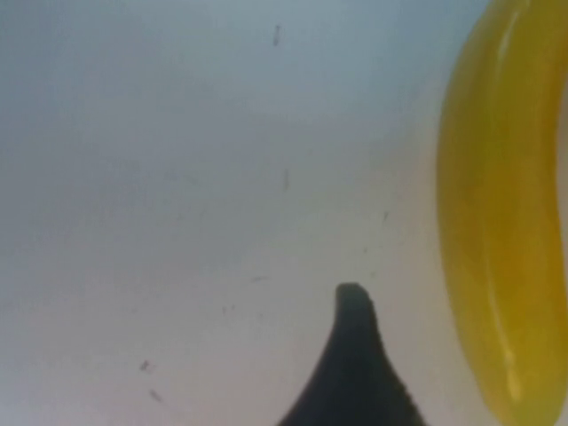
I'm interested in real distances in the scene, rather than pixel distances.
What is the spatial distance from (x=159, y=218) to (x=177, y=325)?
0.05 meters

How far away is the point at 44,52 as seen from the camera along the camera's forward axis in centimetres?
24.3

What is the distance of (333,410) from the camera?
6.9 centimetres

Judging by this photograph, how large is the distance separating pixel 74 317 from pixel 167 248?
4.7 cm

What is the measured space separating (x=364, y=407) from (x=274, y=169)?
0.574ft

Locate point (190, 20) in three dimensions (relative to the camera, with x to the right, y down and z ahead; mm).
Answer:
(-42, -93, 249)

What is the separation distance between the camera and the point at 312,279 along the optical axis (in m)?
0.23

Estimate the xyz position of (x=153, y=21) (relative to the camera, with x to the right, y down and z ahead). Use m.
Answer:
(-0.059, -0.093, 0.248)

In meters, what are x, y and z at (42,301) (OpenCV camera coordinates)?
(-0.100, 0.032, 0.226)

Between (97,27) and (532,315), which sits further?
(97,27)

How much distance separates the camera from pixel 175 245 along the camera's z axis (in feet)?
0.76

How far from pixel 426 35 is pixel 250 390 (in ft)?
0.57

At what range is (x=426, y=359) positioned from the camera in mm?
223

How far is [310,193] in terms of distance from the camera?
0.772ft

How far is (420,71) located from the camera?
24.6cm

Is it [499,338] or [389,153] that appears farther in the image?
[389,153]

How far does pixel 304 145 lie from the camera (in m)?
0.24

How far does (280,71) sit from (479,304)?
0.13 meters

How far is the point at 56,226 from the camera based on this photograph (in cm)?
23.1

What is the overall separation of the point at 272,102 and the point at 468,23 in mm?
96

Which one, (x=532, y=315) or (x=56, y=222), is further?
(x=56, y=222)
